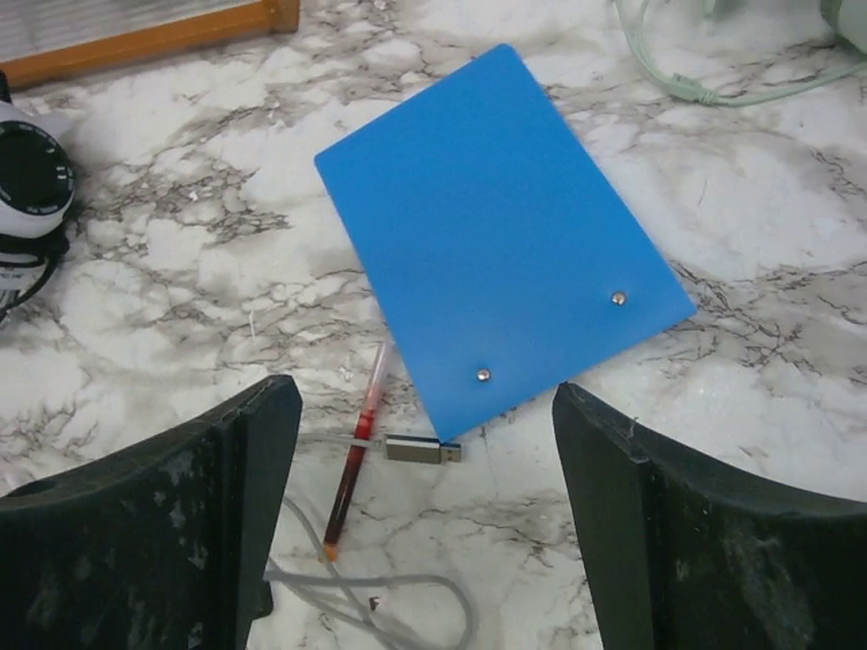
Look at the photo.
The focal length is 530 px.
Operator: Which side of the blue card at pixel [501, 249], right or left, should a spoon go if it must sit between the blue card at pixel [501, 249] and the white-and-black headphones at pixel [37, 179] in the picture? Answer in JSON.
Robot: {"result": "left"}
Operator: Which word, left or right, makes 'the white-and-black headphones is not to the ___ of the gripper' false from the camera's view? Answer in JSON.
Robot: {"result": "left"}
